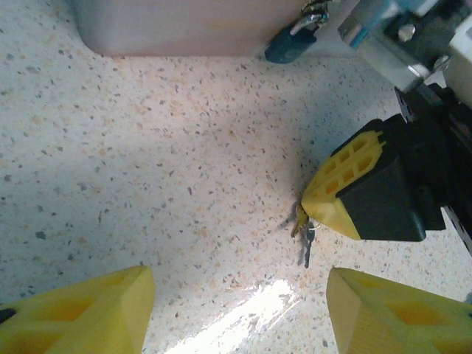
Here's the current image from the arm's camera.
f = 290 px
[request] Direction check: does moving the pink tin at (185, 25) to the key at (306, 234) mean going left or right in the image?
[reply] Right.
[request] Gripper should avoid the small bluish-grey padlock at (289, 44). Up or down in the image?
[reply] Down.
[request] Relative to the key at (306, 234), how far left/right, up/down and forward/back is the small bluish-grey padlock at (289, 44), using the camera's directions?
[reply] 1.5 cm to the left / 12.2 cm up / 1.8 cm back.
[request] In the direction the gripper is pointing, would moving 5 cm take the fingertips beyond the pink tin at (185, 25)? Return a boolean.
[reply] False
